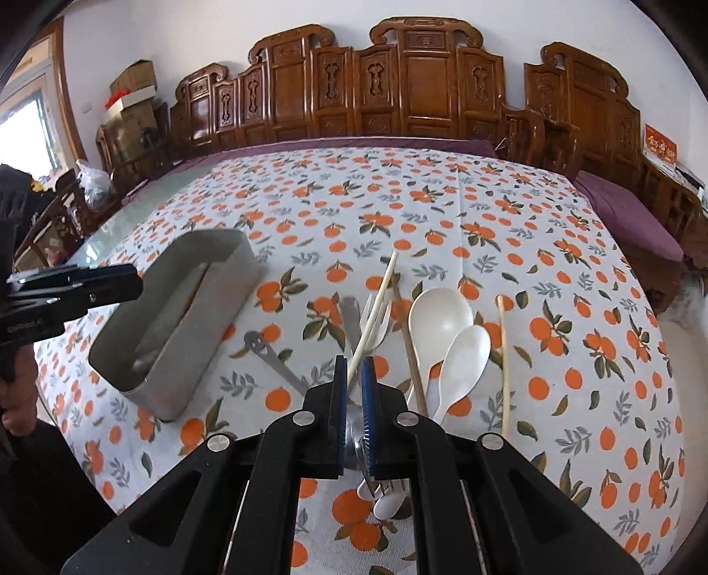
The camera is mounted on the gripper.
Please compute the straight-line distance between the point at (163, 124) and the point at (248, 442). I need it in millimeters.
approx. 2325 millimeters
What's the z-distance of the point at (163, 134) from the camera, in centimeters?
approx. 136.8 centimeters
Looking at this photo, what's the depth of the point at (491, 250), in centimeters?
approx. 29.6 centimeters
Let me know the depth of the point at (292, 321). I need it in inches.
approx. 9.9 inches
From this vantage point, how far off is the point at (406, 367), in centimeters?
approx. 20.7 centimeters
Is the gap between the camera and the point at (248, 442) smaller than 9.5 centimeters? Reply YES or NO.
YES
